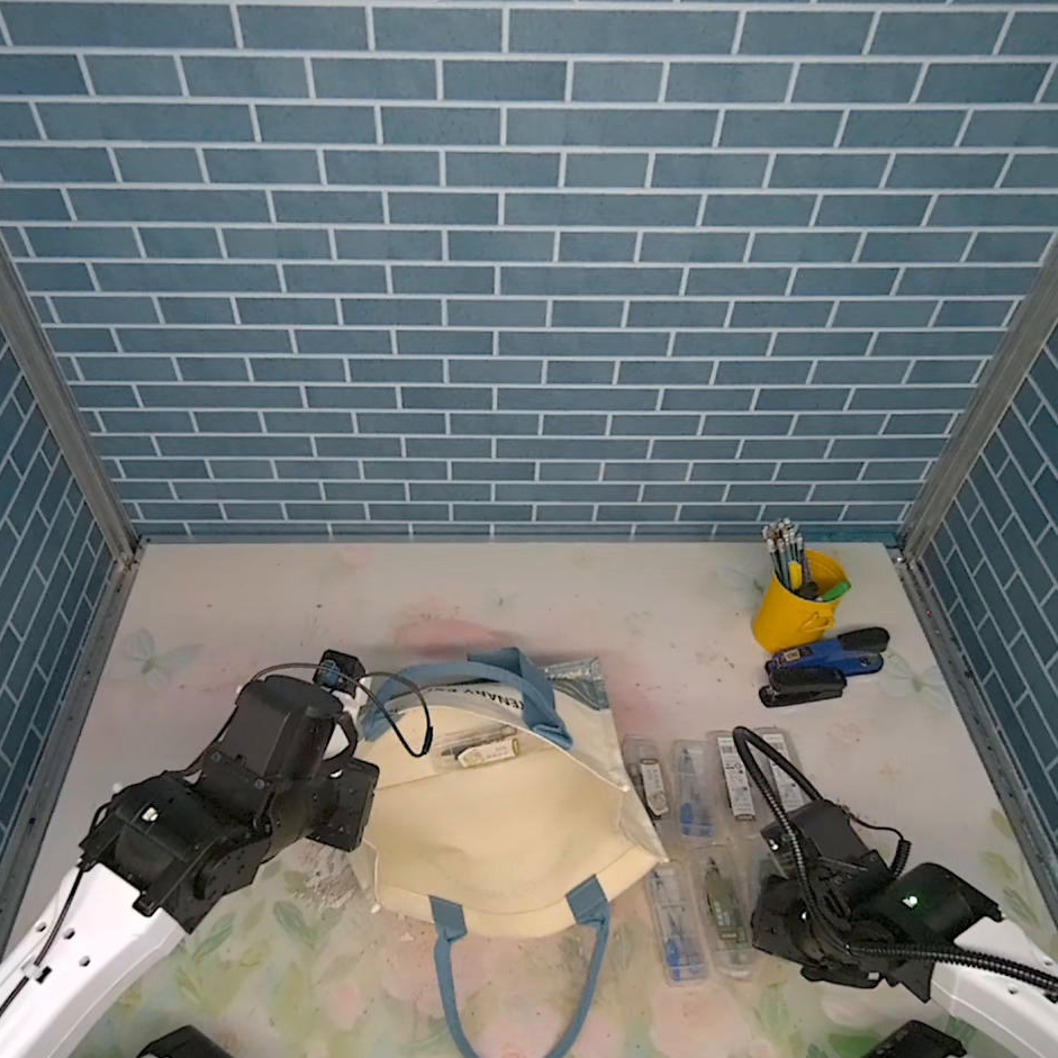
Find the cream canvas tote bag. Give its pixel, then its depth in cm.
(509, 805), 96.6 cm
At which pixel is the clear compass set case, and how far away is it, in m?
(642, 757), 0.997 m
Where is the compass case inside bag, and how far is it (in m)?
(478, 754), 0.970 m
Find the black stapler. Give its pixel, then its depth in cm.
(787, 685), 104.8 cm
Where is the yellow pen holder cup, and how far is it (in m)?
(785, 621), 1.046 m
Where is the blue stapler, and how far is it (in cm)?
(860, 650), 107.2 cm
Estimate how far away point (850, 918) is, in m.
0.615
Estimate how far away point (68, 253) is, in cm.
94.5
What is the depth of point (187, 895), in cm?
48.1
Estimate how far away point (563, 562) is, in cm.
123.4
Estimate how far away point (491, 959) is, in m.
0.855
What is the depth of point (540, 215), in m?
0.907
